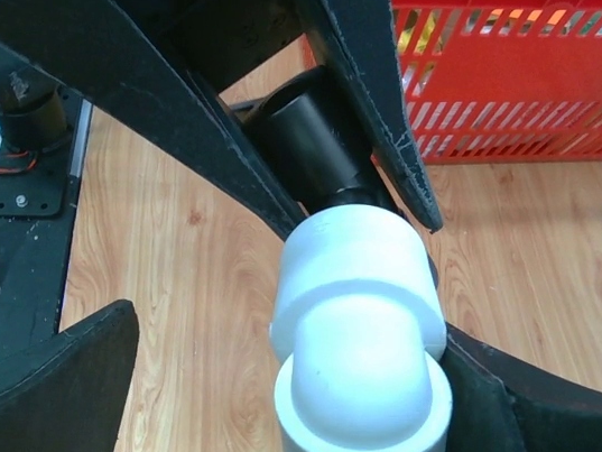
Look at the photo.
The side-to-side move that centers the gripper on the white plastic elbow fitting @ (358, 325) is 1 in to the right.
